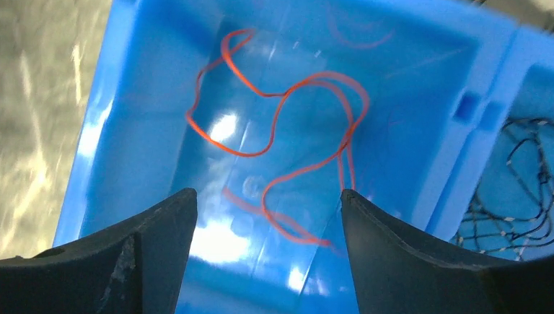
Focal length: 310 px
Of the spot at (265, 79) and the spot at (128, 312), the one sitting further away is the spot at (265, 79).
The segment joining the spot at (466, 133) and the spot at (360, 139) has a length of 0.110 m.
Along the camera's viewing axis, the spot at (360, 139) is 0.234 m out.
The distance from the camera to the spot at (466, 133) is 0.125 m.
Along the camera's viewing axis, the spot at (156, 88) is 0.161 m out.
